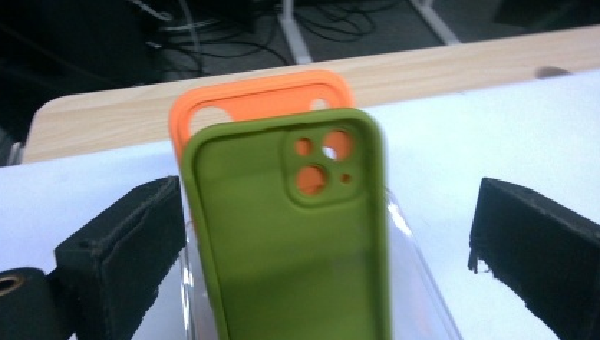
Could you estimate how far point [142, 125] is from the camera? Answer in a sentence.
From where the picture was taken, point [142, 125] is about 0.292 meters away.
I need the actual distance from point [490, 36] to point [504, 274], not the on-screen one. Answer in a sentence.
Taking depth into account, point [490, 36] and point [504, 274] are 1.815 meters apart.
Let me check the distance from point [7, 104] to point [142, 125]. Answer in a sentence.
Point [7, 104] and point [142, 125] sit about 0.995 meters from each other.
